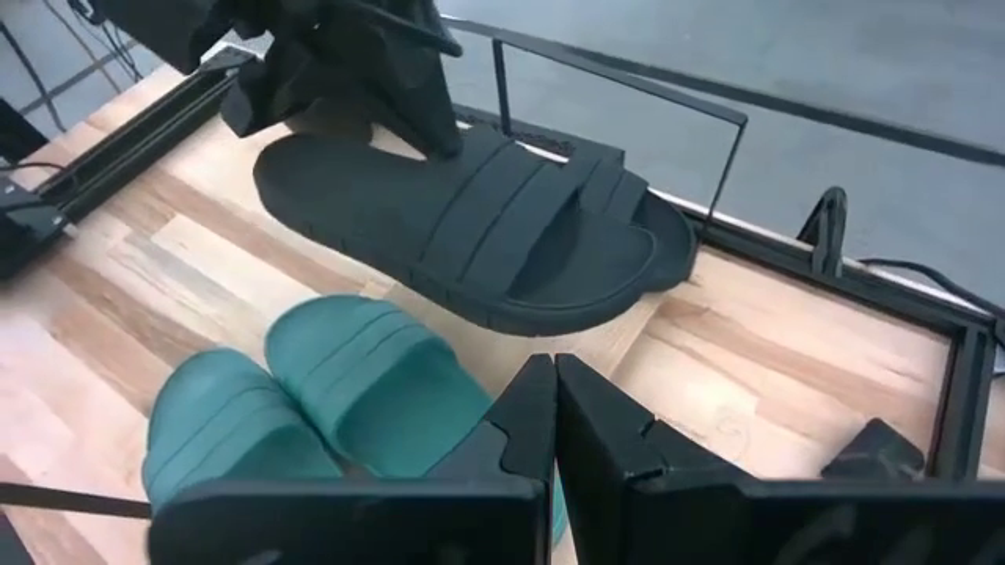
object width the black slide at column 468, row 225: 9.2 cm.
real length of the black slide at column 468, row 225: 20.0 cm.
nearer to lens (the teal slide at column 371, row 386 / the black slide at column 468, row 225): The black slide.
